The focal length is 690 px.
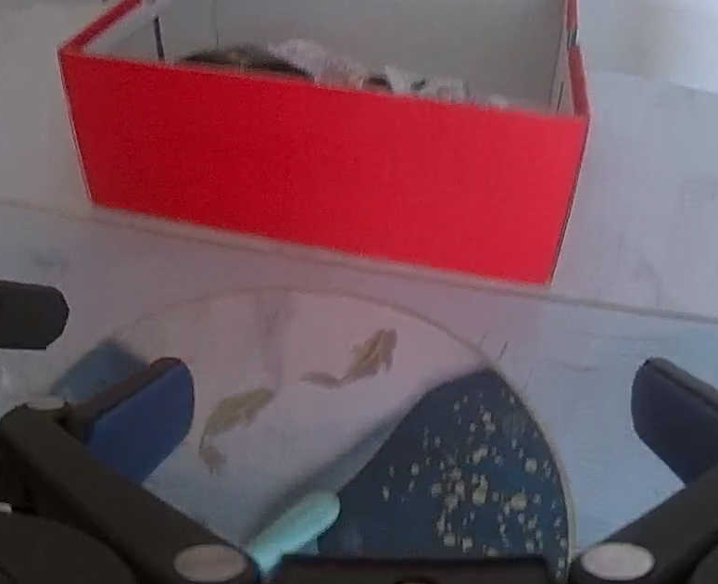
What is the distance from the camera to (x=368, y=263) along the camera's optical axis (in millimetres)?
383

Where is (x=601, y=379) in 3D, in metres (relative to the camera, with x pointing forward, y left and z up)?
(0.326, -0.119, -0.045)

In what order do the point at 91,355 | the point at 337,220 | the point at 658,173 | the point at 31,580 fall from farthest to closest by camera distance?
the point at 658,173 → the point at 337,220 → the point at 91,355 → the point at 31,580

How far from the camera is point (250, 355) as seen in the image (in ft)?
1.104

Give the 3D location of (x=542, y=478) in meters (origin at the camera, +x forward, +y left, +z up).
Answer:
(0.288, -0.078, -0.083)

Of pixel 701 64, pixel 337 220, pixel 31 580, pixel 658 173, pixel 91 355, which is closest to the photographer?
pixel 31 580

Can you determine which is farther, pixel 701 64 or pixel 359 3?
pixel 701 64

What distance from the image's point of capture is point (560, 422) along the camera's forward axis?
0.309 metres

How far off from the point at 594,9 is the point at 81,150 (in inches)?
40.88

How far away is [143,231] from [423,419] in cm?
20.1

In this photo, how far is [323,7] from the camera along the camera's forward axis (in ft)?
1.626

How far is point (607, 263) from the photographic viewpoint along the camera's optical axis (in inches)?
15.15

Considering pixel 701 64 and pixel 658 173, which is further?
pixel 701 64

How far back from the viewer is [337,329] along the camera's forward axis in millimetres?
349

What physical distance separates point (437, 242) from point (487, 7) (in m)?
0.211

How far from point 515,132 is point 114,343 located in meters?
0.222

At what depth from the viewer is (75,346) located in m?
0.335

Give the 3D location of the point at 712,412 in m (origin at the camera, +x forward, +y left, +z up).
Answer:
(0.099, -0.056, -0.021)

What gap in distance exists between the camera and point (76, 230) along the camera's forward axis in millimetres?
396

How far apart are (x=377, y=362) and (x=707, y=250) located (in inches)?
8.79

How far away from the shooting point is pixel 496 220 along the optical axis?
34.4 cm

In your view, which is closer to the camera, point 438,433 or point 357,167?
point 438,433

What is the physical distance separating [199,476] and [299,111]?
174mm
